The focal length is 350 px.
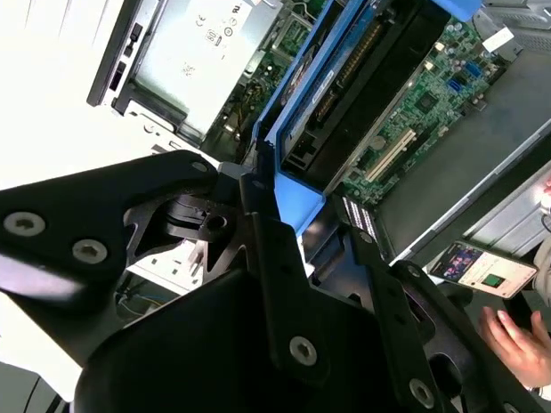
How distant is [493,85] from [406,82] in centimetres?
36.7

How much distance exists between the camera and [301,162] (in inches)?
5.82

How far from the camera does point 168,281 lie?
63.6 centimetres

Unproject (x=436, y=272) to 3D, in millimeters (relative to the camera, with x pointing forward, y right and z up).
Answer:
(574, 263, -108)

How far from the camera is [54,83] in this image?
0.462 metres

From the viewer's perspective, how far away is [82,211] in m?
0.073

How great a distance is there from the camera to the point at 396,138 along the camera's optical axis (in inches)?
17.85

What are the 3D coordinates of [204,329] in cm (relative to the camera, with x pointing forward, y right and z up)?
(6.7, -1.4, -2.4)

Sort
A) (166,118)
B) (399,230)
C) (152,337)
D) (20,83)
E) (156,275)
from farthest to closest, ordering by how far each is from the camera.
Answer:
1. (156,275)
2. (20,83)
3. (399,230)
4. (166,118)
5. (152,337)

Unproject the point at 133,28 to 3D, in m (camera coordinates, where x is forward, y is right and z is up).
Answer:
(0.270, -0.111, 0.138)

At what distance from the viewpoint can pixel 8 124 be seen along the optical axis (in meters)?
0.496

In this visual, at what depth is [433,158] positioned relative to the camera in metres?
0.442

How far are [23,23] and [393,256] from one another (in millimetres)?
521

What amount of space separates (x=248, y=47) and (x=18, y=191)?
0.250 meters

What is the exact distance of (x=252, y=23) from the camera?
274 millimetres

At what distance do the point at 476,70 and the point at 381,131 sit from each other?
0.406 feet

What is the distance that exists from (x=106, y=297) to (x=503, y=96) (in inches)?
17.78

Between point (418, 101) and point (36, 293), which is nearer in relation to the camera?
point (36, 293)

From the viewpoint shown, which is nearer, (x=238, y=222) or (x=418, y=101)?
(x=238, y=222)

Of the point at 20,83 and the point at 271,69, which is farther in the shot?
the point at 20,83

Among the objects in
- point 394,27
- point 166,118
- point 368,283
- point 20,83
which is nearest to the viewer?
point 368,283

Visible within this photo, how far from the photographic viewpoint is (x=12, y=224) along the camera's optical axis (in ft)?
0.207

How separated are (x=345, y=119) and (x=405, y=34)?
0.036 m
